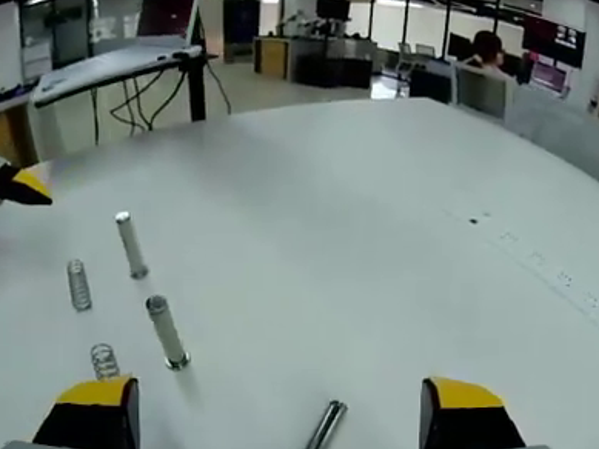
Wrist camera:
> What distance is the spot at (251, 254) from the camera at?
(1) 546 mm
(2) 277 mm
(3) 71 mm
(4) 140 mm
2
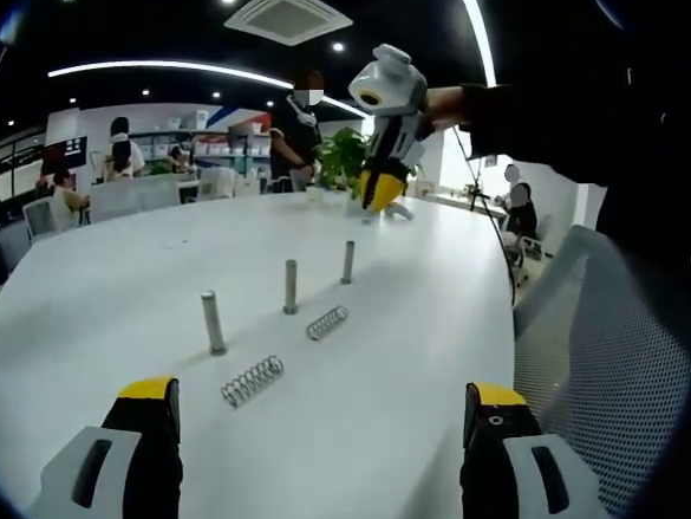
> What distance is the spot at (369, 302) from the camera at?
(1) 175 mm
(2) 306 mm
2
